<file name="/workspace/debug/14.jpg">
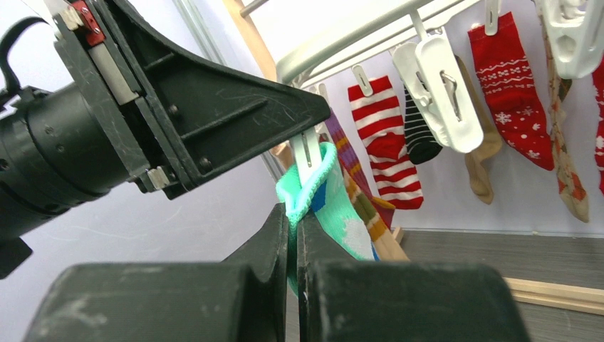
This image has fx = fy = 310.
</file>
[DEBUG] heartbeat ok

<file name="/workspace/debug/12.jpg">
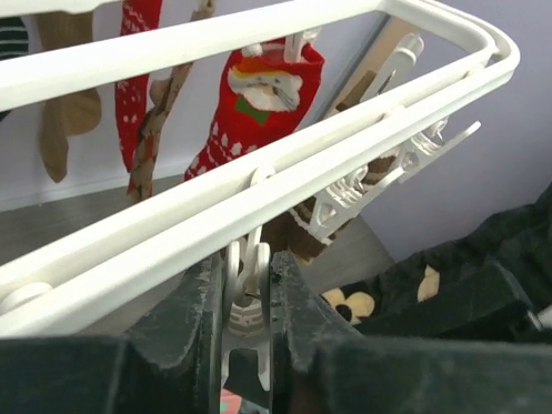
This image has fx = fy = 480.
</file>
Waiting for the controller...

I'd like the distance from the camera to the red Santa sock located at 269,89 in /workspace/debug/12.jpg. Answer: 37.0 centimeters
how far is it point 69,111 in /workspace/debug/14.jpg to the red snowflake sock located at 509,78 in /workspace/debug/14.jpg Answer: 52.1 centimeters
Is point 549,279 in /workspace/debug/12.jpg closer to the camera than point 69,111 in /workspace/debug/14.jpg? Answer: no
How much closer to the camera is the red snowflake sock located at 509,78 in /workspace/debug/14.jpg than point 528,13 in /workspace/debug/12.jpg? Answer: 23.1 centimeters
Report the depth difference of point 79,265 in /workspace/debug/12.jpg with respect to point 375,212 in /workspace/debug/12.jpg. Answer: -81.9 centimeters
